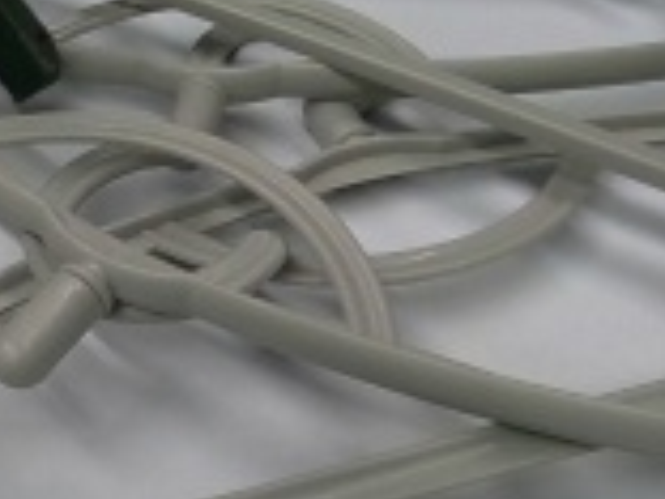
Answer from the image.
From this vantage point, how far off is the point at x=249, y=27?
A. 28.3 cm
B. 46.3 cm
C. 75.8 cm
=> A. 28.3 cm
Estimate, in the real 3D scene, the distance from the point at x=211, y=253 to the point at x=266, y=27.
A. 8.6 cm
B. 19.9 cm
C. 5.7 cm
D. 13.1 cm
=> A. 8.6 cm
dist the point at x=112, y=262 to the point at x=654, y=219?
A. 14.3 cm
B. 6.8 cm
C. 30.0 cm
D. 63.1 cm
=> A. 14.3 cm
